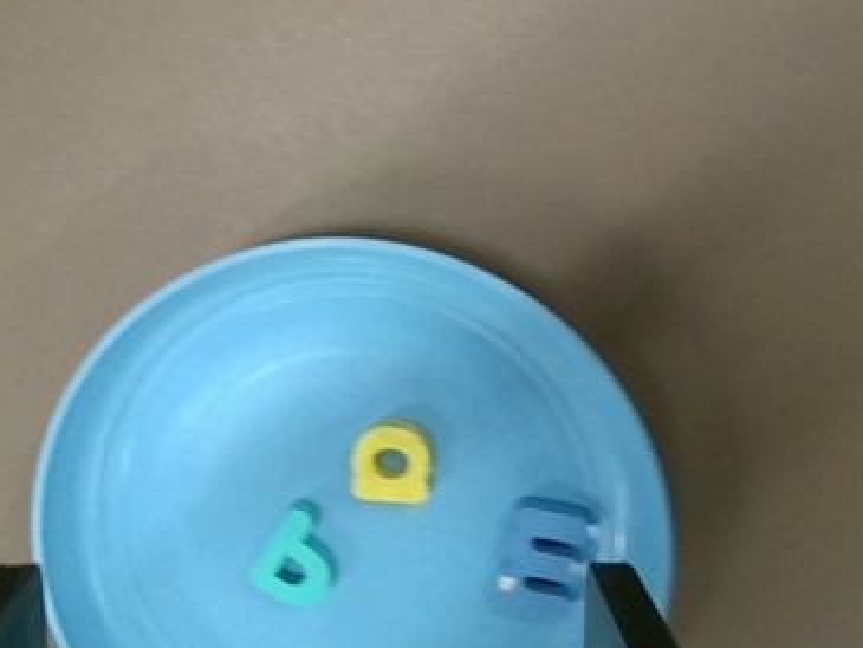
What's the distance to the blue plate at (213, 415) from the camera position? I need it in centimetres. 29.7 cm
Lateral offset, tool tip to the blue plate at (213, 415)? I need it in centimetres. left by 4.2 cm
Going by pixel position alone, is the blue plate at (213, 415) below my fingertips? no
